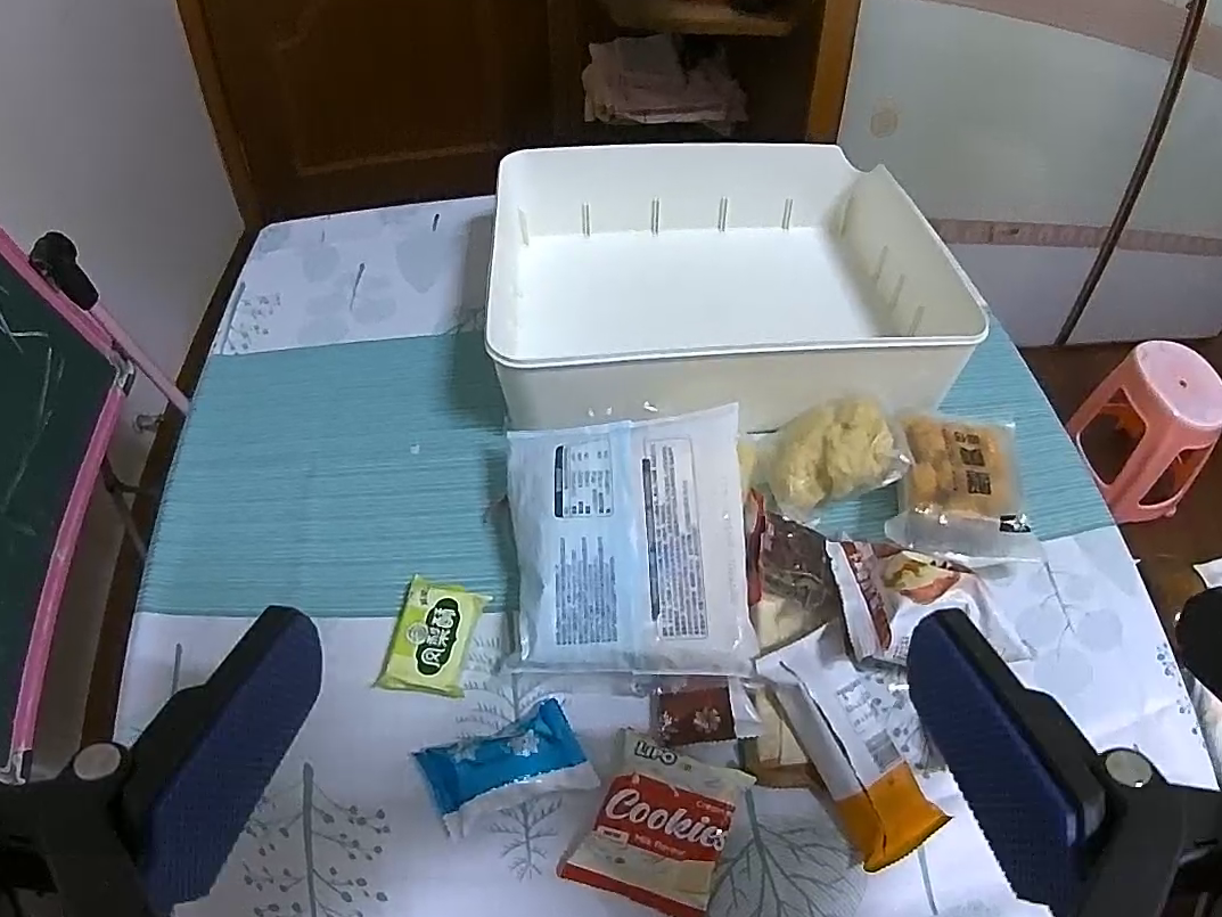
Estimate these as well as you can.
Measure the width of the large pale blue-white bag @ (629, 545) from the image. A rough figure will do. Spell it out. one hundred sixteen millimetres
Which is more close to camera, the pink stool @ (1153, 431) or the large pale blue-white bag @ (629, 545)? the large pale blue-white bag
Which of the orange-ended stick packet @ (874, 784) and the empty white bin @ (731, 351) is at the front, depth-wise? the orange-ended stick packet
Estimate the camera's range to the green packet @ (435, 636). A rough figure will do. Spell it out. three hundred fifty millimetres
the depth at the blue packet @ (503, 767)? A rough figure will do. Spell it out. two hundred ninety-eight millimetres
